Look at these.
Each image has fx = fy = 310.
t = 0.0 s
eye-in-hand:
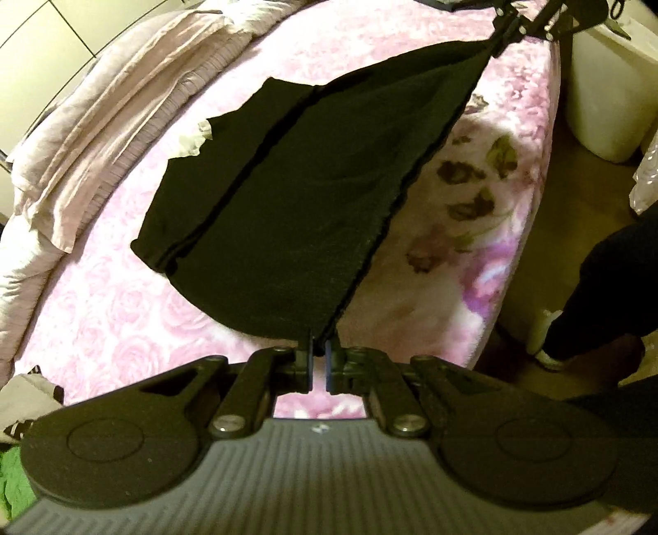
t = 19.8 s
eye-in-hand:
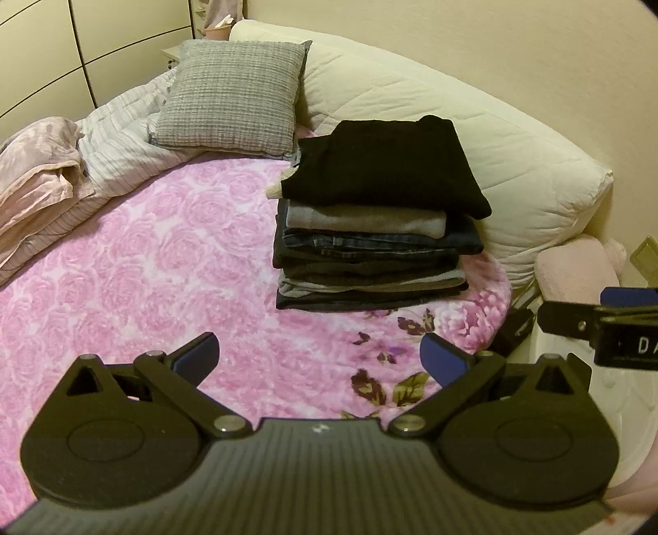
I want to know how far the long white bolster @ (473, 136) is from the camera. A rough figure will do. 52 cm
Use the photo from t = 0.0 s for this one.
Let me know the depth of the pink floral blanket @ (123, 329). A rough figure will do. 42 cm
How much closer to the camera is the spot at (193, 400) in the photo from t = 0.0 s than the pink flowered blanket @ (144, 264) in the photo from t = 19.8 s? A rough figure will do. 51 cm
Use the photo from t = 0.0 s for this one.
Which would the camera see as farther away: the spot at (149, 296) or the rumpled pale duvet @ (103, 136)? the rumpled pale duvet @ (103, 136)
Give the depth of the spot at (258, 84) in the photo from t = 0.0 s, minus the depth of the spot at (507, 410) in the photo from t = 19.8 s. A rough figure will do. 52 cm
